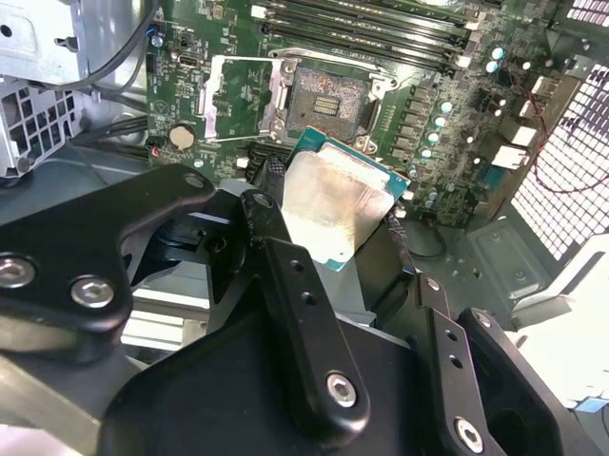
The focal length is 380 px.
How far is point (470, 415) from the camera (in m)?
0.069
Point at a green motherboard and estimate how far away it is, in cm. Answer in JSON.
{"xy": [411, 81], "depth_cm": 29.1}
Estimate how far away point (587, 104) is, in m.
0.249
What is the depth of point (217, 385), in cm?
6.1
